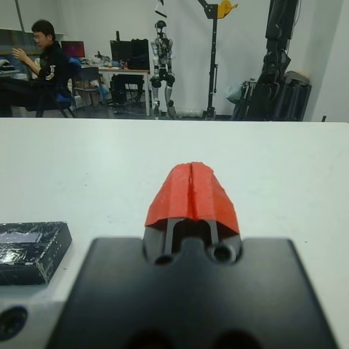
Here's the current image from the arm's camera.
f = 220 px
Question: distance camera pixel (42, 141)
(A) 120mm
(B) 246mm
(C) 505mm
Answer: C

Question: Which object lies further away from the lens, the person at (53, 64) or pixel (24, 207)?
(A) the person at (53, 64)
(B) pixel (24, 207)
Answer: A

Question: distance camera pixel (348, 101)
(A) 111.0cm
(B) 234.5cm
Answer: B

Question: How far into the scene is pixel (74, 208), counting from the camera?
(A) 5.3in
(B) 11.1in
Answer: B

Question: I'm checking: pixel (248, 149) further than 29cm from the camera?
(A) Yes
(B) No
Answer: A

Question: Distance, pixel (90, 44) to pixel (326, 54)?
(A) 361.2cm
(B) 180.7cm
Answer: A

